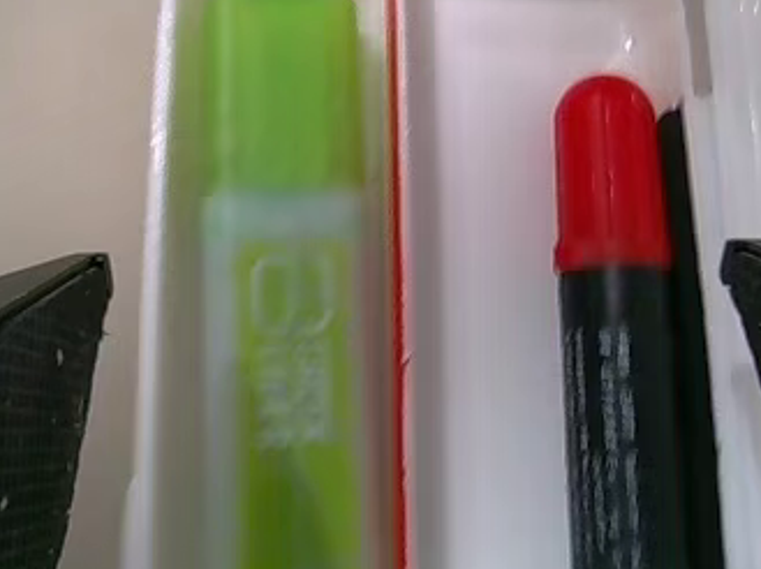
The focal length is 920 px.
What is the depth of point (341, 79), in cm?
14.0
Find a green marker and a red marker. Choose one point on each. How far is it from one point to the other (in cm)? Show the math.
Green marker: pixel (292, 556), depth: about 12.4 cm
Red marker: pixel (630, 565), depth: about 12.1 cm
Difference in the image plane: about 4.5 cm
Depth difference = 12.4 - 12.1 = 0.3 cm
Distance = sqrt(difference in the image plane^2 + depth difference^2) = sqrt(4.5^2 + 0.3^2) = 4.5 cm
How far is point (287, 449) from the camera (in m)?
0.127
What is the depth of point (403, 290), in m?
0.137
